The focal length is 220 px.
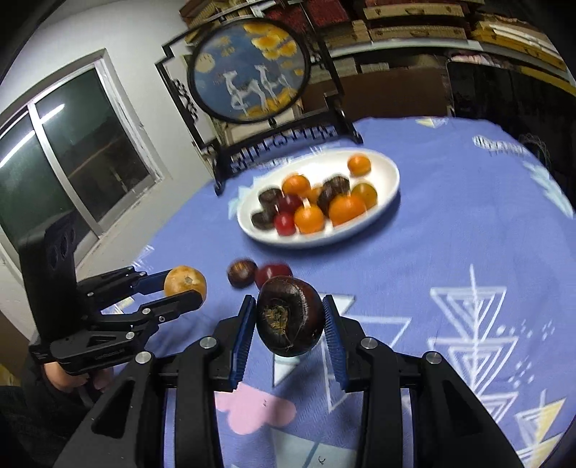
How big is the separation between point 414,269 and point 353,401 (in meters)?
0.142

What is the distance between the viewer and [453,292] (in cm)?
16.5

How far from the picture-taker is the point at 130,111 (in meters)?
0.932

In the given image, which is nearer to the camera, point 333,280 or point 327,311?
point 327,311

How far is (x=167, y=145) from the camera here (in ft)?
3.944

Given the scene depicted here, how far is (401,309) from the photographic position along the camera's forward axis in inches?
7.06

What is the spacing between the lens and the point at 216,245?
1.202ft

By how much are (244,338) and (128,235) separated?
1.366 meters

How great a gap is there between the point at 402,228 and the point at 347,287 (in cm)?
10.6

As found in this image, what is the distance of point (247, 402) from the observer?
16.1cm

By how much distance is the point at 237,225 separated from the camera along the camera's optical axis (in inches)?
15.35

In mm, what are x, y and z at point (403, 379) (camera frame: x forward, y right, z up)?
(61, 41, -48)

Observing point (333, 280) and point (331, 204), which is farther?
point (331, 204)

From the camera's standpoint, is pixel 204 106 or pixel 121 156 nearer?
pixel 204 106

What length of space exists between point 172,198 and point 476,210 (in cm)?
152.0

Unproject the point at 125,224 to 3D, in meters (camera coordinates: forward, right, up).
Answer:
(1.046, -0.976, 0.121)

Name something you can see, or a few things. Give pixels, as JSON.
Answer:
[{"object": "window", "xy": [72, 144]}, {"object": "dark brown water chestnut", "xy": [290, 315]}]

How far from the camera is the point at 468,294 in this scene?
6.11 inches
